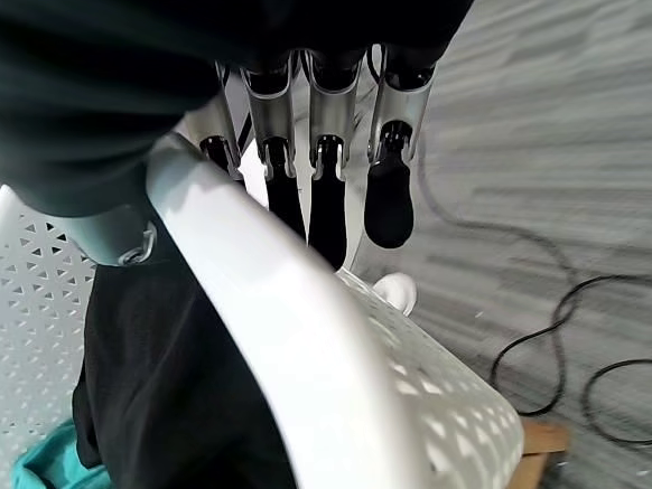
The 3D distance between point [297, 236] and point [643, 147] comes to 0.912 m.
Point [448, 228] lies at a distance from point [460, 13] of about 0.943 m.
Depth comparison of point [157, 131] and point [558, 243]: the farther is point [558, 243].
